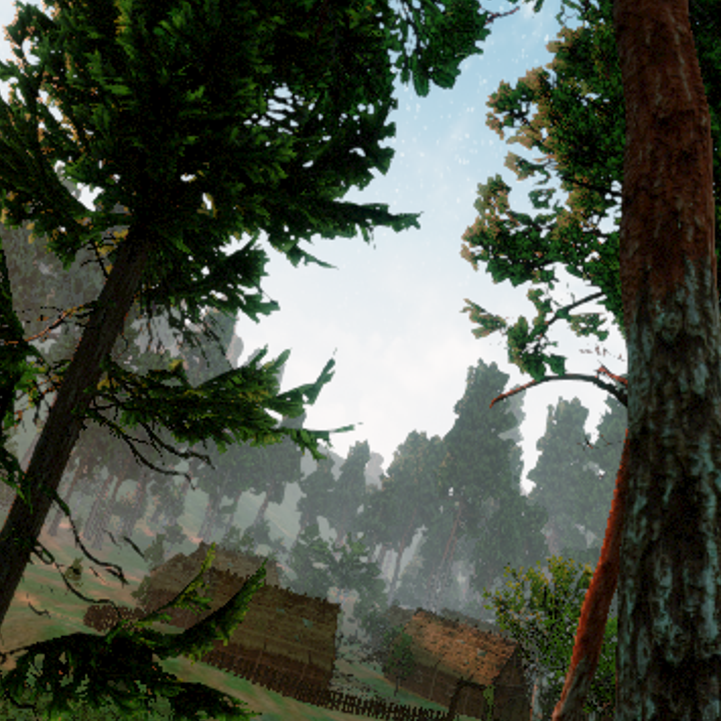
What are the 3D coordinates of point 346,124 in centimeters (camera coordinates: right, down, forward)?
(-32, -443, 1224)

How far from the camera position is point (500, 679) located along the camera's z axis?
67.7m

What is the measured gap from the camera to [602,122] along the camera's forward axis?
1790 centimetres

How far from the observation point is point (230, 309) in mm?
14714

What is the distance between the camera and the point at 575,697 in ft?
50.1

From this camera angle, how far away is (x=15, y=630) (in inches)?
1581

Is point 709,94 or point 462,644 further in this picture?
point 462,644

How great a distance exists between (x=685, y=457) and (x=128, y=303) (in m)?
11.0

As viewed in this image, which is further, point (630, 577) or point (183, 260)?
point (183, 260)

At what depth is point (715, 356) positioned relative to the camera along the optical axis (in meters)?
5.69

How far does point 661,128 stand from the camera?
6.64 metres

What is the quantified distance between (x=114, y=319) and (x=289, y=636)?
5073 cm

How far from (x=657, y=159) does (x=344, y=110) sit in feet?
22.7

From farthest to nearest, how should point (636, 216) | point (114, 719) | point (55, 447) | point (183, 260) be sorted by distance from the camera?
point (114, 719)
point (183, 260)
point (55, 447)
point (636, 216)

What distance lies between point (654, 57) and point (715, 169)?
815 cm

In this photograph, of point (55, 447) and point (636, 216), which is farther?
point (55, 447)

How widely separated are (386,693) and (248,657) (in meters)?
20.3

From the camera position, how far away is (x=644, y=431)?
18.1ft

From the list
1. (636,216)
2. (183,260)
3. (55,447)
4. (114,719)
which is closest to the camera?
(636,216)

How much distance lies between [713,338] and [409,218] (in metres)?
8.54

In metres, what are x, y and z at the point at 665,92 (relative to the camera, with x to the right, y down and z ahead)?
(3.03, -2.70, 6.78)

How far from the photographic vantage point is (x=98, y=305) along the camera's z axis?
40.6 feet

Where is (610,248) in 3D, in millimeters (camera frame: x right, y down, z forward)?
(5704, -2582, 15489)
